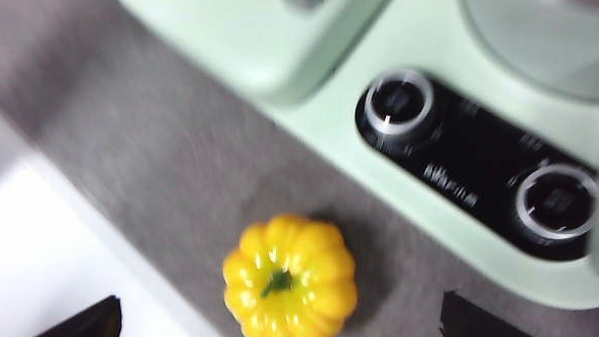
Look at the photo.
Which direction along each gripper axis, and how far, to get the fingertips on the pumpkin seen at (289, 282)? right by 0.2 inches, down by 2.7 inches, forward by 5.0 inches
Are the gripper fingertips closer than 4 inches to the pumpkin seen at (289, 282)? no
